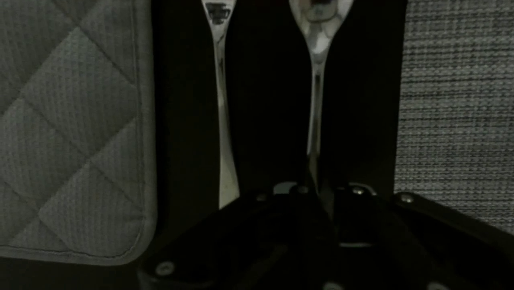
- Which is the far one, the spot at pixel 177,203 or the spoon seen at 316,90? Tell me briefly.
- That's the spot at pixel 177,203.
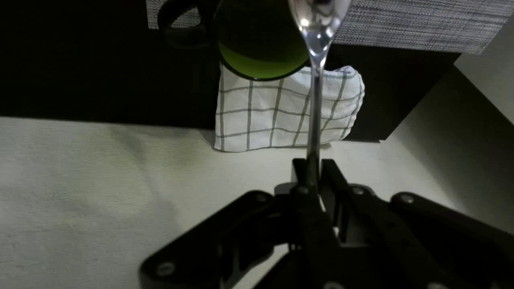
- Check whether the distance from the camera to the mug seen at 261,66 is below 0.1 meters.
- no
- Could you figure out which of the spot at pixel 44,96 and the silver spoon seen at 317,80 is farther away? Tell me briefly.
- It would be the spot at pixel 44,96.
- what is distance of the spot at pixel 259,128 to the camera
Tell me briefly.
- 0.425 meters, roughly.
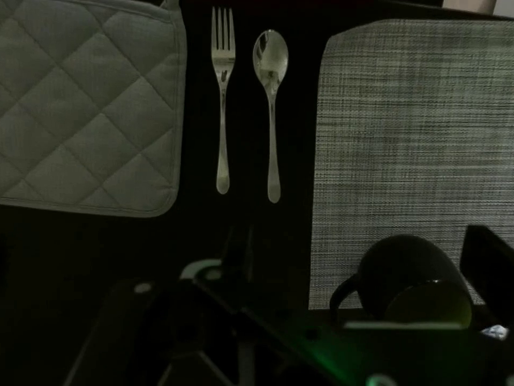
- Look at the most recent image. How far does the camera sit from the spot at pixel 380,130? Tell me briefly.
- It's about 0.404 meters away.
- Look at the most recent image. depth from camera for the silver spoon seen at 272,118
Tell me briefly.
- Roughly 0.396 meters from the viewpoint.
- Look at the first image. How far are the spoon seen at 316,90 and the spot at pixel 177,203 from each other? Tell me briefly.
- ~0.108 meters
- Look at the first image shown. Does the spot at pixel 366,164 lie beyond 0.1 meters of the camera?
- yes
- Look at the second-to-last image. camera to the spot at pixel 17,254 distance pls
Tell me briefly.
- 0.278 meters.
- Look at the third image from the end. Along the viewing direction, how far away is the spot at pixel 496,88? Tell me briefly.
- It's 0.152 meters away.
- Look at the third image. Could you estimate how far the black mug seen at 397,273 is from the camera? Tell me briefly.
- Somewhere near 0.366 meters.
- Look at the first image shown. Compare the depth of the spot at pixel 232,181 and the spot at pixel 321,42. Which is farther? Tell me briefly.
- My answer is the spot at pixel 232,181.
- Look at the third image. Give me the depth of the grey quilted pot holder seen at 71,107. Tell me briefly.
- Roughly 0.390 meters.
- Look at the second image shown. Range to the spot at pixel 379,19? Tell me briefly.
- That's 0.344 meters.
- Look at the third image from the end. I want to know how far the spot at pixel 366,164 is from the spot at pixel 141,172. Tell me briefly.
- ~0.131 meters
